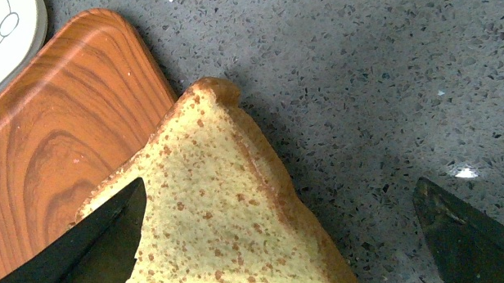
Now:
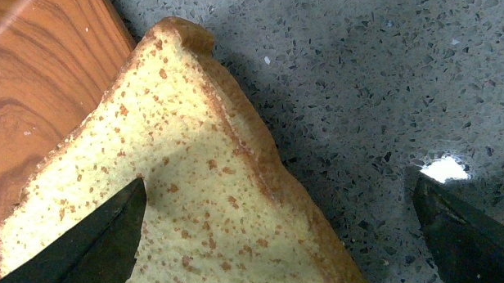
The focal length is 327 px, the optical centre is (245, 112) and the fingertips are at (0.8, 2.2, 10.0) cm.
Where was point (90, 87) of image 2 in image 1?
[131, 123]
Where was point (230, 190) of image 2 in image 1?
[255, 218]
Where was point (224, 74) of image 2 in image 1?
[249, 122]
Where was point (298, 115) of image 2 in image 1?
[309, 151]
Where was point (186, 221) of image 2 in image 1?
[218, 242]
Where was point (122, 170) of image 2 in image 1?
[165, 199]
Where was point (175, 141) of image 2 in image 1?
[210, 177]
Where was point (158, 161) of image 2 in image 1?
[195, 193]
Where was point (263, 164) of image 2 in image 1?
[281, 198]
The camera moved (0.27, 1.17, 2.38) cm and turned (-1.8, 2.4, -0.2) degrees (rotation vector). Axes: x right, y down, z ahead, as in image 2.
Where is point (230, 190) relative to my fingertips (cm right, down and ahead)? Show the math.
In image 1: (255, 218)
Lens distortion: small
With the camera's turn undone = (255, 218) rotated by (1.8, -2.4, 0.2) degrees = (241, 207)
Shift in y = 207 - 190 = 17 px
Pixels from centre = 207 - 112 = 95 px
Depth = (focal length * move down - pixels from centre * move ahead) / shift = (327 * 1.17 - 95 * 2.38) / 17 = (382.59 - 226.1) / 17 = 156.49 / 17 = 9.2 cm
Right of the camera = (x - centre x) * depth / focal length = (230 - 245) * 9.2 / 327 = -0.4 cm
Down from the camera = (y - centre y) * depth / focal length = (190 - 112) * 9.2 / 327 = 2.2 cm
From the fingertips = (right, down, depth) - fingertips = (-0.4, 2.2, 9.2) - (0.8, 2.2, 10.0) = (-1.2, 0.0, -0.8) cm
Between the fingers? yes
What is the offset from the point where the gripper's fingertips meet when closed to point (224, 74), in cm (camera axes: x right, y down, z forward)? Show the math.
In image 1: (249, 122)
Lens distortion: small
With the camera's turn undone = (249, 122) rotated by (1.8, -2.4, 0.2) degrees = (235, 112)
Shift in y = 112 - 74 = 38 px
Pixels from centre = 112 - 112 = 0 px
Depth = (focal length * move down - pixels from centre * move ahead) / shift = (327 * 1.17 - 0 * 2.38) / 38 = (382.59 - 0) / 38 = 382.59 / 38 = 10.1 cm
Right of the camera = (x - centre x) * depth / focal length = (224 - 245) * 10.1 / 327 = -0.6 cm
Down from the camera = (y - centre y) * depth / focal length = (74 - 112) * 10.1 / 327 = -1.2 cm
From the fingertips = (right, down, depth) - fingertips = (-0.6, -1.2, 10.1) - (0.8, 2.2, 10.0) = (-1.4, -3.4, 0.1) cm
Between the fingers? no
